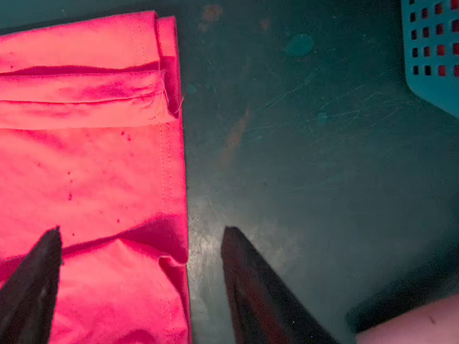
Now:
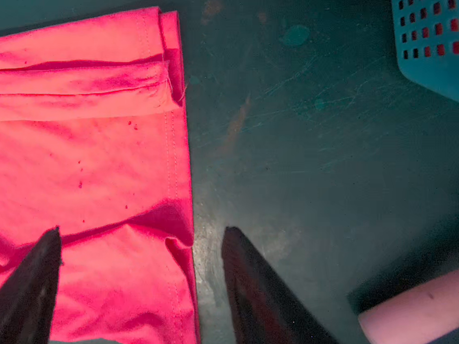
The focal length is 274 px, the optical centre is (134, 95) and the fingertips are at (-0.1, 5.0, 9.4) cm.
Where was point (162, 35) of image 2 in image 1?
[158, 41]
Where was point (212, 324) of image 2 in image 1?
[205, 341]
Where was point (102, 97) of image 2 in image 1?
[94, 106]
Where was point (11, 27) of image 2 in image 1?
out of view
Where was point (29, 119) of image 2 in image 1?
[16, 127]
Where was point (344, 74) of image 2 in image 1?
[349, 88]
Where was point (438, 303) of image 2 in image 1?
[439, 328]
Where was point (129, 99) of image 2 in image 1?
[122, 110]
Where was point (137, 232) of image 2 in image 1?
[129, 248]
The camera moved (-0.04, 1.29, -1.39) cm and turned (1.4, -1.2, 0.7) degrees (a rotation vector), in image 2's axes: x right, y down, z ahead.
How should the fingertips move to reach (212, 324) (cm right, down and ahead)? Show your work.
In image 1: (205, 341)
Lens distortion: small
With the camera's turn undone = (205, 341) rotated by (-1.4, 1.2, -0.7) degrees = (216, 354)
Parallax in y = 354 - 324 = 30 px
Pixels from centre = 354 - 95 = 259 px
Depth = (focal length × move down - pixels from centre × move ahead) / parallax = (274 × 1.29 - 259 × (-1.39)) / 30 = (353.46 - (-360.01)) / 30 = 713.47 / 30 = 23.8 cm
Right of the camera ≈ 6.7 cm
Down from the camera ≈ 18.8 cm
From the fingertips = (right, down, depth) - fingertips = (6.7, 18.8, 23.8) - (-0.1, 5.0, 9.4) = (6.8, 13.8, 14.4) cm
Is that point where the fingertips would close? no
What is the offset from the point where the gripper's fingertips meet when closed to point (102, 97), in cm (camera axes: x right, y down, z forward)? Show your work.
In image 1: (94, 106)
Lens distortion: small
With the camera's turn undone = (94, 106) rotated by (-1.4, 1.2, -0.7) degrees = (100, 113)
Parallax in y = 113 - 97 = 16 px
Pixels from centre = 113 - 95 = 18 px
Depth = (focal length × move down - pixels from centre × move ahead) / parallax = (274 × 1.29 - 18 × (-1.39)) / 16 = (353.46 - (-25.02)) / 16 = 378.48 / 16 = 23.7 cm
Right of the camera = (x - centre x) × depth / focal length = (102 - 134) × 23.7 / 274 = -2.8 cm
Down from the camera = (y - centre y) × depth / focal length = (97 - 95) × 23.7 / 274 = 0.2 cm
From the fingertips = (right, down, depth) - fingertips = (-2.8, 0.2, 23.7) - (-0.1, 5.0, 9.4) = (-2.7, -4.8, 14.3) cm
Is that point where the fingertips would close? no
